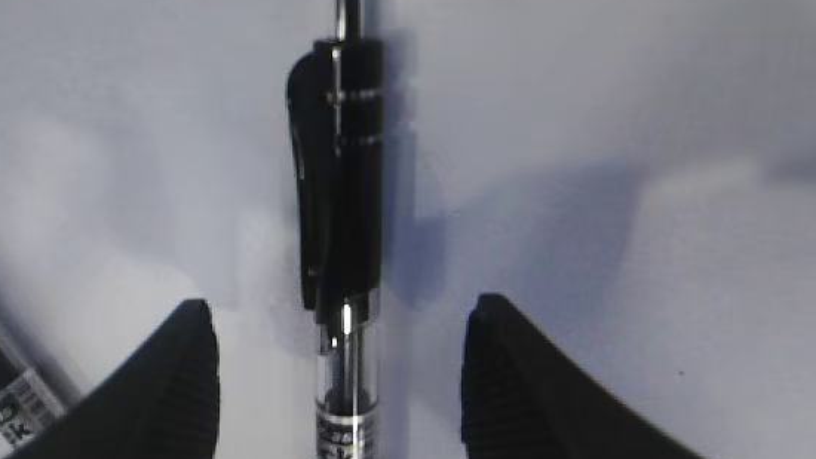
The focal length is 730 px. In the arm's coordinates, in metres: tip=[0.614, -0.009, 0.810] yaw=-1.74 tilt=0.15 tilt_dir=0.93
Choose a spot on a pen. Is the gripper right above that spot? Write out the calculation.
Pen: pixel (344, 281)
Going straight down, the gripper lands at: (340, 304)
Error right in the image ≈ 0.001 m
Error up in the image ≈ 0.004 m
Image right, in the arm's axes = (cos(yaw), sin(yaw)) = (cos(-1.74), sin(-1.74)) = (-0.168, -0.986)
Image up, in the arm's axes = (-sin(yaw), cos(yaw)) = (0.986, -0.168)
Move = error right × image right + error up × image up = 0.001 × (-0.168, -0.986) + 0.004 × (0.986, -0.168) = (0.004, -0.002) m
Goal = tip + move = (0.614, -0.009) + (0.004, -0.002) = (0.618, -0.011) m
Distance to move = √(0.004² + (-0.002)²) = 0.004 m
Lined up (within 0.02 m)? 0.004 < 0.02, so yes
